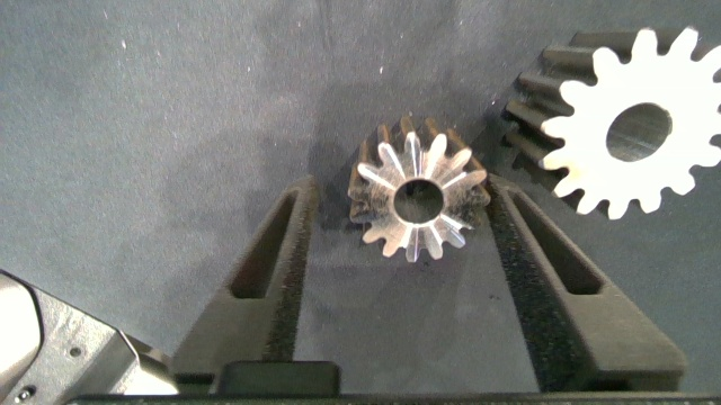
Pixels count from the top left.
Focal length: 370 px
what depth is the larger gear seen at [631, 124] at
Tell me briefly. Answer: It's about 10.1 cm away.
Could you estimate how far the smaller gear seen at [419, 201] is from the camera? Tell me briefly. Answer: The depth is 11.2 cm.
distance camera pixel [535, 19]
Tell me briefly. Answer: It's roughly 11.0 cm from the lens.
Distance of pixel [349, 106] from camera < 6.7 cm? (yes/no) Answer: no
